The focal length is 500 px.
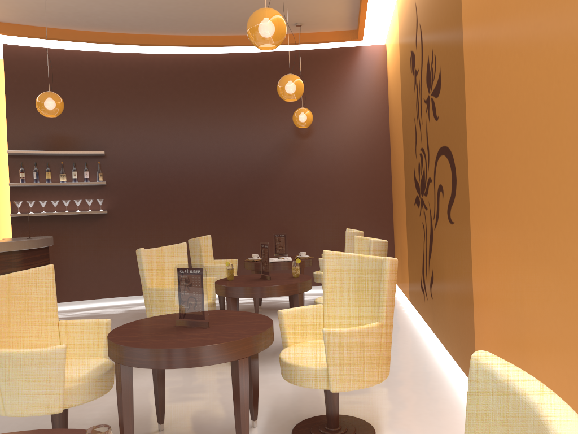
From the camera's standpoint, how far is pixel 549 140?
1930mm

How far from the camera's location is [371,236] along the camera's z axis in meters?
7.79

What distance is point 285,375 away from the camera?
2747 mm

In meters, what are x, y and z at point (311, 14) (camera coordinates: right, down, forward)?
(0.32, -2.81, 6.95)

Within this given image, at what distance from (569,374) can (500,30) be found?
1599 mm

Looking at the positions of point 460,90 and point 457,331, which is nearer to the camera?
point 460,90

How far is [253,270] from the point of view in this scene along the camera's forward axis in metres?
6.11

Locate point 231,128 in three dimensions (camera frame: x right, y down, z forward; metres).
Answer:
(-0.90, -1.38, 7.84)

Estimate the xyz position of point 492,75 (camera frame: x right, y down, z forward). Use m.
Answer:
(1.05, -0.73, 2.59)

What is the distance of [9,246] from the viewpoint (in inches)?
198

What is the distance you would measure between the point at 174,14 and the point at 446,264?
5029mm

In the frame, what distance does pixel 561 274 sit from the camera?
1875 millimetres

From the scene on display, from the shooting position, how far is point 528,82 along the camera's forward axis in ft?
6.95

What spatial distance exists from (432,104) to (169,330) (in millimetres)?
2911

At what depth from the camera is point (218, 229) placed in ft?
25.7

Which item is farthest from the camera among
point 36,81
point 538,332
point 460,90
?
point 36,81

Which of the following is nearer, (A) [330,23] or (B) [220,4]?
(B) [220,4]

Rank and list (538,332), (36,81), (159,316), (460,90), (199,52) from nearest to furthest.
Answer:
(538,332)
(159,316)
(460,90)
(36,81)
(199,52)

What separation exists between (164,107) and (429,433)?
20.7ft

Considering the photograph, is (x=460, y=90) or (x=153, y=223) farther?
(x=153, y=223)

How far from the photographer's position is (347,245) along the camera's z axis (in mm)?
6256

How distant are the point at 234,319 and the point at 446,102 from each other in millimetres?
2212

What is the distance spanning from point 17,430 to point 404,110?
16.2ft
